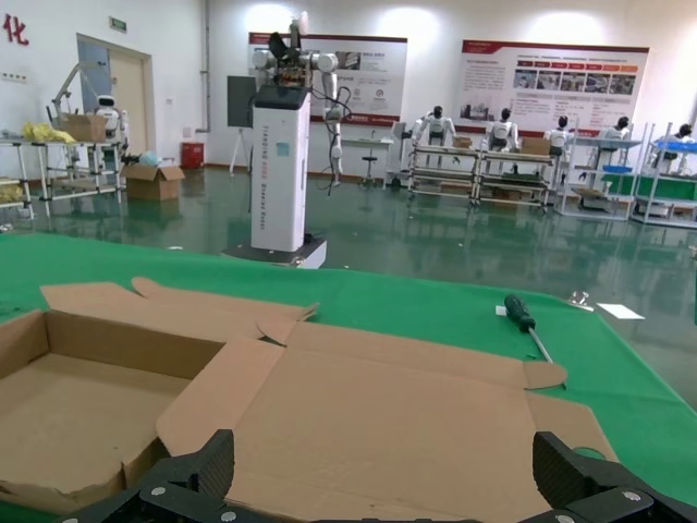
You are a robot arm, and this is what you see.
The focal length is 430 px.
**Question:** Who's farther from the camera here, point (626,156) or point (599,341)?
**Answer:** Point (626,156) is the more distant one.

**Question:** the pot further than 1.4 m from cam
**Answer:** This photo doesn't show any pot.

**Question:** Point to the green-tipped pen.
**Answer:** No green-tipped pen in view, so I can't say.

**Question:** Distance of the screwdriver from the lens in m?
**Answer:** Maybe 0.64 m.

